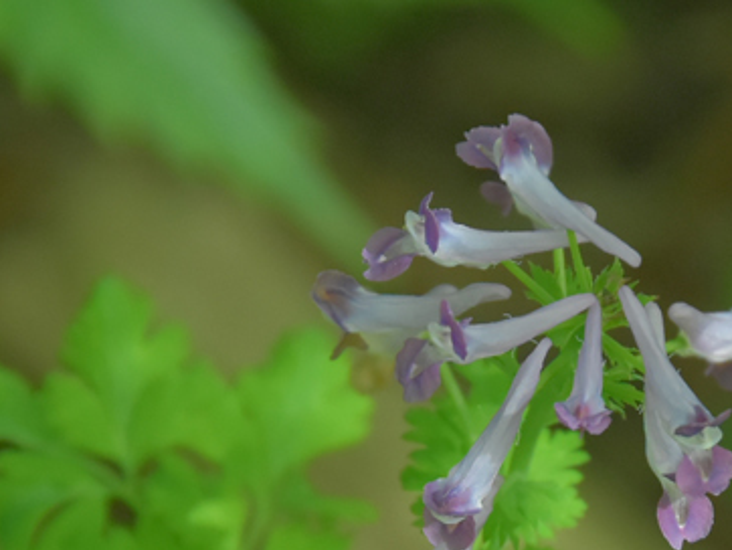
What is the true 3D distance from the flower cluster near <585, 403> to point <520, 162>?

I get 2.6 cm.

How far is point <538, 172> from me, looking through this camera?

Estimated at 15.2 cm.

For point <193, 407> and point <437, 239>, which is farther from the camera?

Point <193, 407> is more distant.

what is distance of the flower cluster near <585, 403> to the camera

The flower cluster near <585, 403> sits about 13.9 cm away.

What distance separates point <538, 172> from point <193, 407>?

My estimate is 5.4 cm.

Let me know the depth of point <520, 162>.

The camera is 15.2 cm from point <520, 162>.

